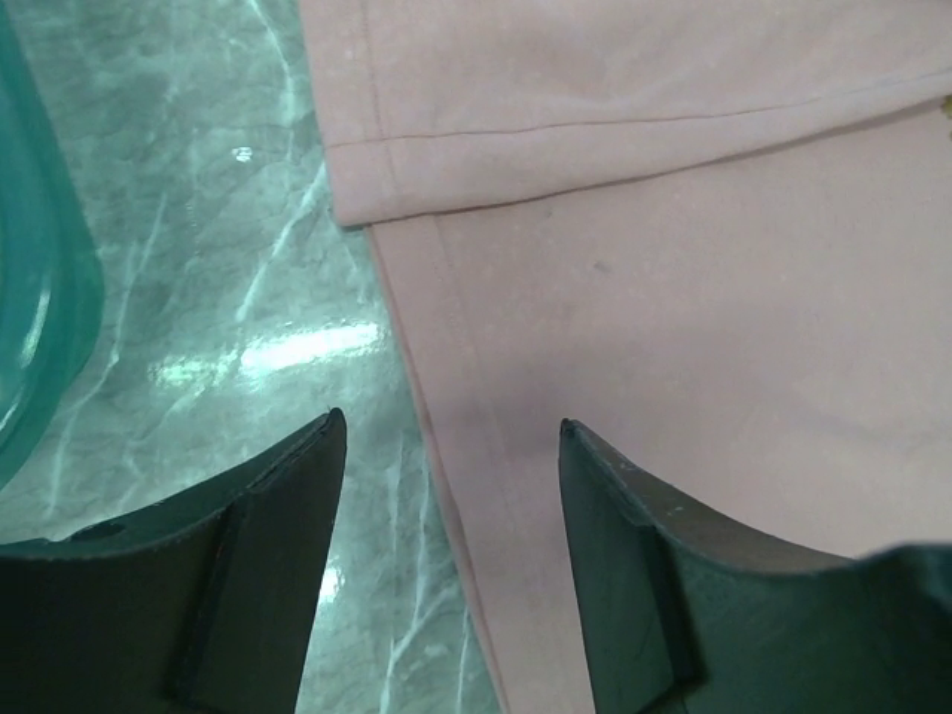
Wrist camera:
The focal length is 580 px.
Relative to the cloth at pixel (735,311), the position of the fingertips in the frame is lower.
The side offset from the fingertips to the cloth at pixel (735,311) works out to 11.8 cm to the right.
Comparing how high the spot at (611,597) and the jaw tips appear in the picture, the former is lower.
